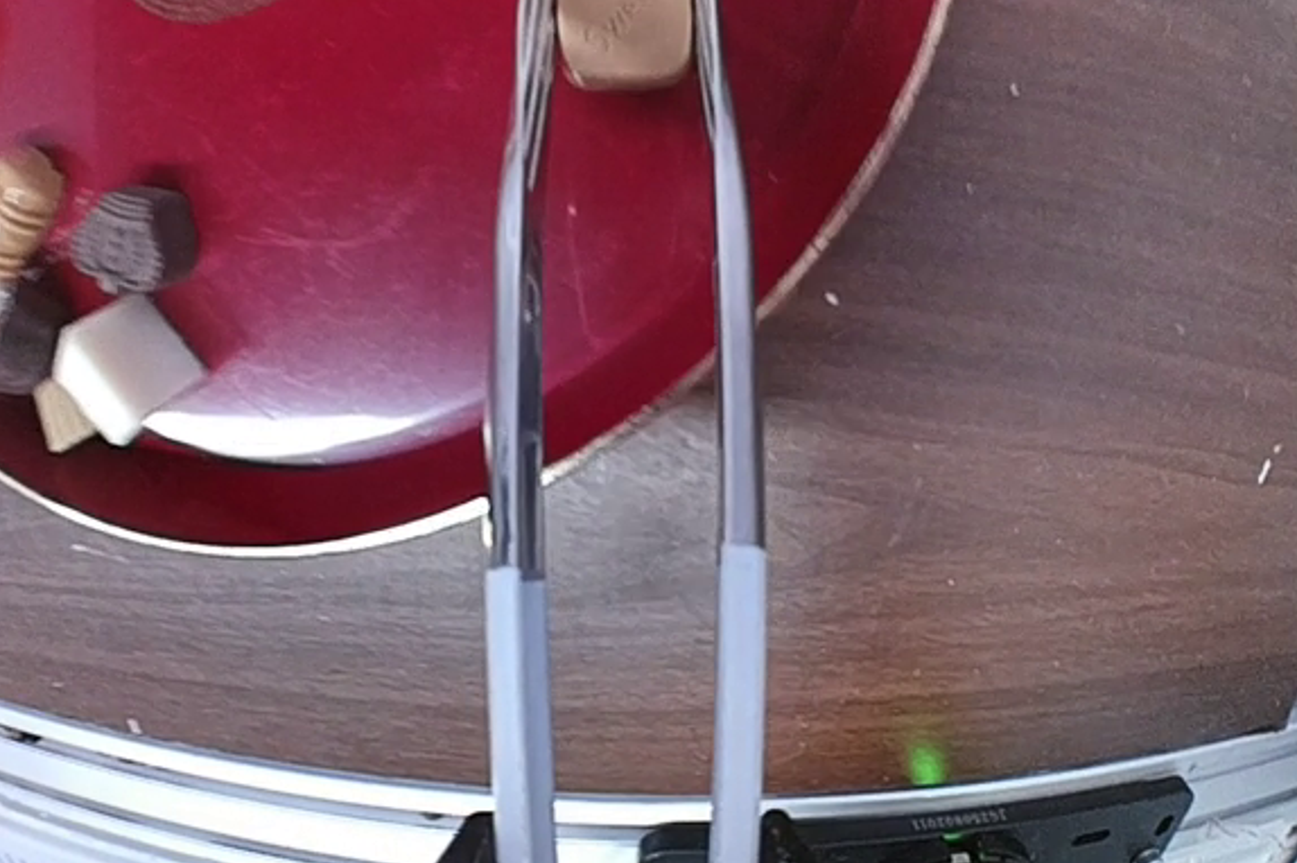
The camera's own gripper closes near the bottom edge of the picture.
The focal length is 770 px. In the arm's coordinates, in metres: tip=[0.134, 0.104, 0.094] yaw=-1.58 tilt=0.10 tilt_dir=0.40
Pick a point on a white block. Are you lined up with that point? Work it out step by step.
White block: at (125, 362)
Where the gripper would land: (641, 544)
Offset right in the image ~ -0.109 m
Offset up in the image ~ 0.053 m
Image right, in the arm's axes = (cos(yaw), sin(yaw)) = (cos(-1.58), sin(-1.58)) = (-0.009, -1.000)
Image up, in the arm's axes = (-sin(yaw), cos(yaw)) = (1.000, -0.009)
Move = offset right * image right + offset up * image up = -0.109 * (-0.009, -1.000) + 0.053 * (1.000, -0.009) = (0.054, 0.109) m
Goal = tip + move = (0.134, 0.104) + (0.054, 0.109) = (0.188, 0.213) m
Distance to move = sqrt(0.054**2 + 0.109**2) = 0.122 m
Lined up (within 0.02 m)? 0.122 >= 0.02, so no
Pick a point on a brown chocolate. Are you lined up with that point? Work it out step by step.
Brown chocolate: at (14, 204)
Where the gripper would land: (641, 544)
Offset right in the image ~ -0.144 m
Offset up in the image ~ 0.092 m
Image right, in the arm's axes = (cos(yaw), sin(yaw)) = (cos(-1.58), sin(-1.58)) = (-0.009, -1.000)
Image up, in the arm's axes = (-sin(yaw), cos(yaw)) = (1.000, -0.009)
Move = offset right * image right + offset up * image up = -0.144 * (-0.009, -1.000) + 0.092 * (1.000, -0.009) = (0.093, 0.143) m
Goal = tip + move = (0.134, 0.104) + (0.093, 0.143) = (0.227, 0.247) m
Distance to move = sqrt(0.093**2 + 0.143**2) = 0.171 m
Lined up (within 0.02 m)? 0.171 >= 0.02, so no
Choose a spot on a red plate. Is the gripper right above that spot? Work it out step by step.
Red plate: at (297, 73)
Where the gripper would land: (641, 544)
Offset right in the image ~ -0.071 m
Offset up in the image ~ 0.110 m
Image right, in the arm's axes = (cos(yaw), sin(yaw)) = (cos(-1.58), sin(-1.58)) = (-0.009, -1.000)
Image up, in the arm's axes = (-sin(yaw), cos(yaw)) = (1.000, -0.009)
Move = offset right * image right + offset up * image up = -0.071 * (-0.009, -1.000) + 0.110 * (1.000, -0.009) = (0.111, 0.070) m
Goal = tip + move = (0.134, 0.104) + (0.111, 0.070) = (0.245, 0.174) m
Distance to move = sqrt(0.111**2 + 0.070**2) = 0.131 m
Lined up (within 0.02 m)? 0.131 >= 0.02, so no
